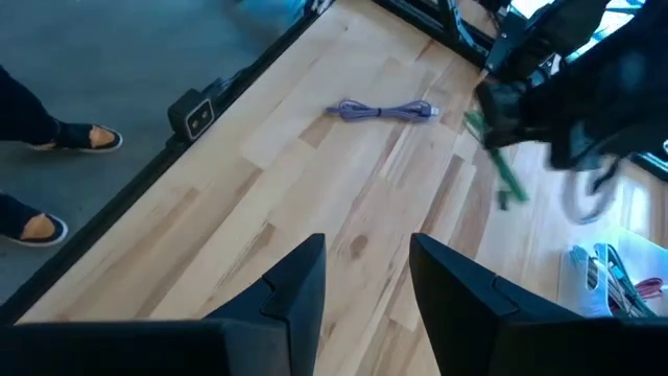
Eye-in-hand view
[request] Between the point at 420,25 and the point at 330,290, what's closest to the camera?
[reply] point at 330,290
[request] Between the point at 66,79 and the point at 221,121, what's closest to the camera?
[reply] point at 221,121
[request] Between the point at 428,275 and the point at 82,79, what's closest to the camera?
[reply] point at 428,275
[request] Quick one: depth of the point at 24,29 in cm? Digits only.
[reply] 134.2
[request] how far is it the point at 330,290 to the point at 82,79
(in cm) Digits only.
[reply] 146.5
